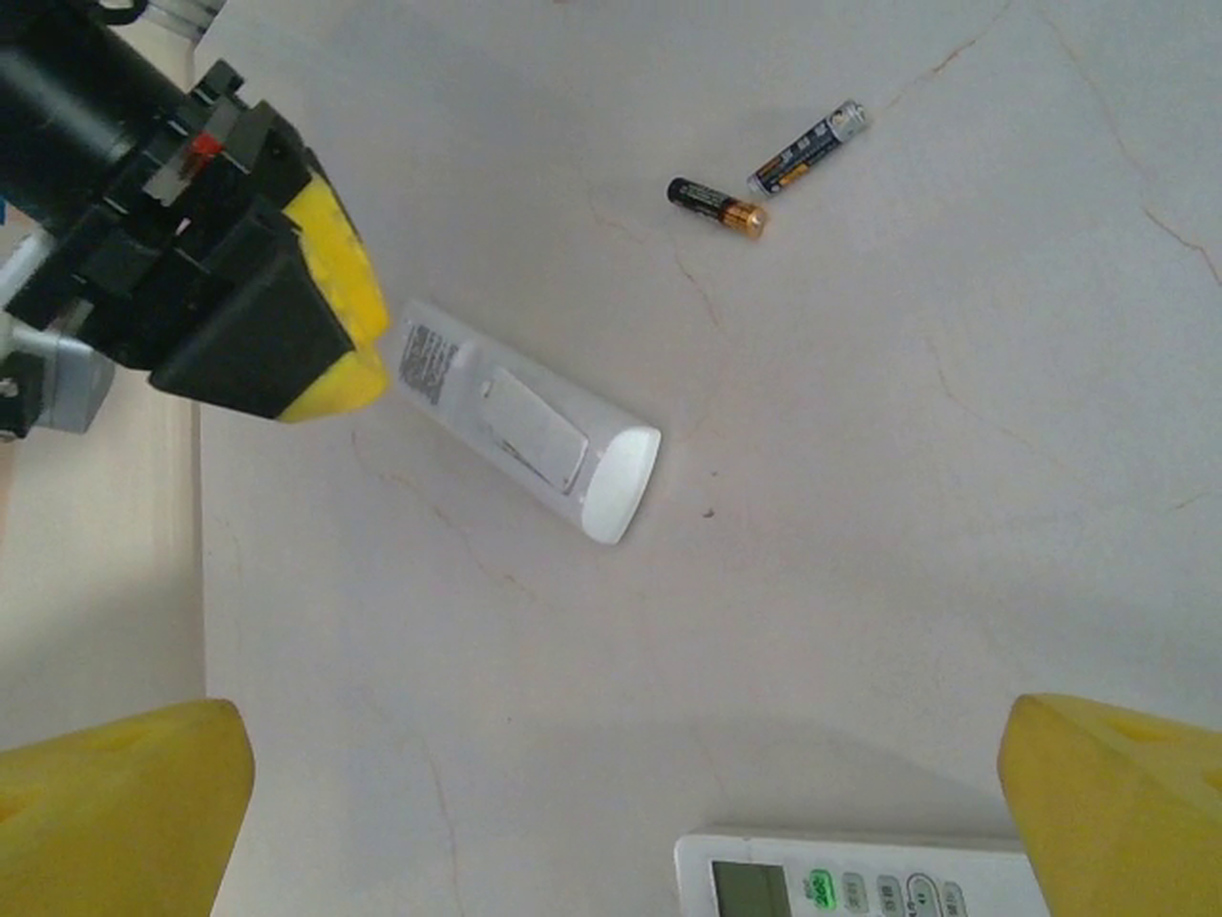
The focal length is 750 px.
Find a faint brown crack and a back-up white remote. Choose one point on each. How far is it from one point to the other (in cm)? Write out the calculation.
Faint brown crack: at (888, 104), depth ≈ 24.0 cm
Back-up white remote: at (566, 444), depth ≈ 29.4 cm
Difference in the image plane ≈ 15.2 cm
Depth difference = 29.4 - 24.0 = 5.4 cm
Straight-line distance = √(difference in the image plane² + depth difference²) = √(15.2² + 5.4²) = 16.1 cm
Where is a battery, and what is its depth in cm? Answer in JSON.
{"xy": [846, 123], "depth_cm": 24.3}
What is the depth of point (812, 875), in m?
0.220
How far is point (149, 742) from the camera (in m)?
0.079
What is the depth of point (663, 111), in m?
0.303
